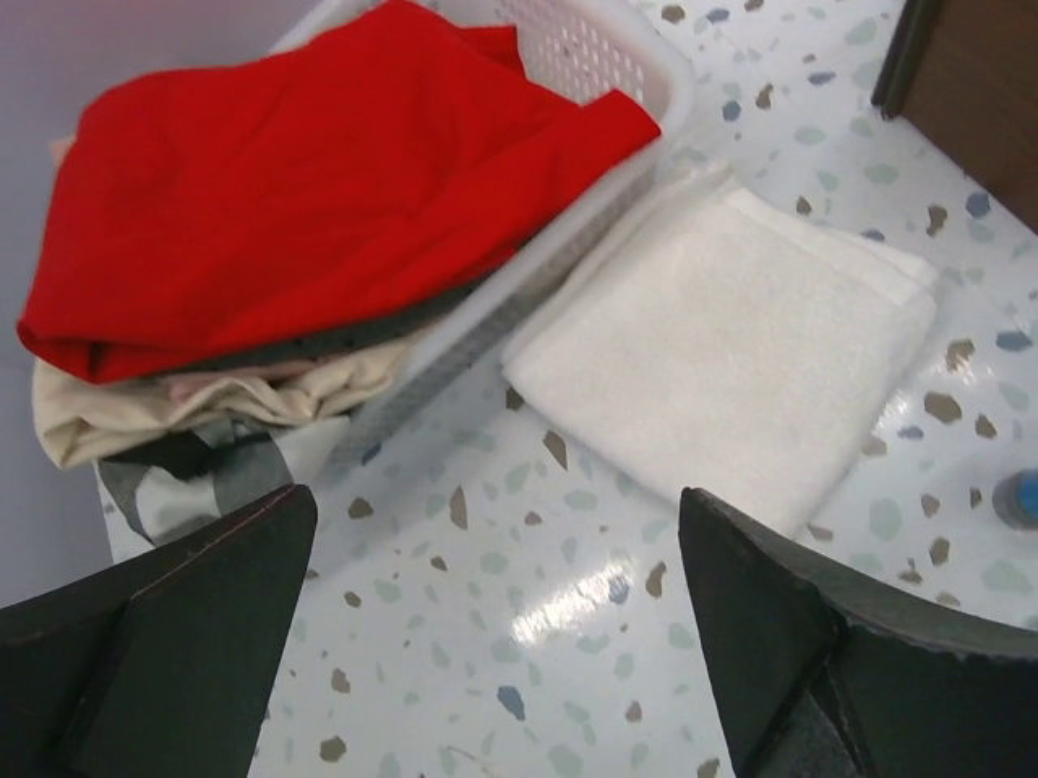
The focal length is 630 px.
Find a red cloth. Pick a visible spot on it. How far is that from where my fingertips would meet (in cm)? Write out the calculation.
Where the fingertips would meet: at (494, 498), depth ≈ 14.8 cm
Red cloth: at (310, 180), depth ≈ 34.1 cm
Forward = object depth - fingertip depth = 34.1 - 14.8 = 19.3 cm
Right of the fingertips ≈ -11.1 cm
Down from the fingertips ≈ -14.0 cm
Straight-line distance = √(forward² + right² + down²) = √(19.3² + (-11.1)² + (-14.0)²) = 26.3 cm
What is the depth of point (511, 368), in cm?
37.4
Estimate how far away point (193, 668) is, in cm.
9.3
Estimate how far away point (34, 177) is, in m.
0.43
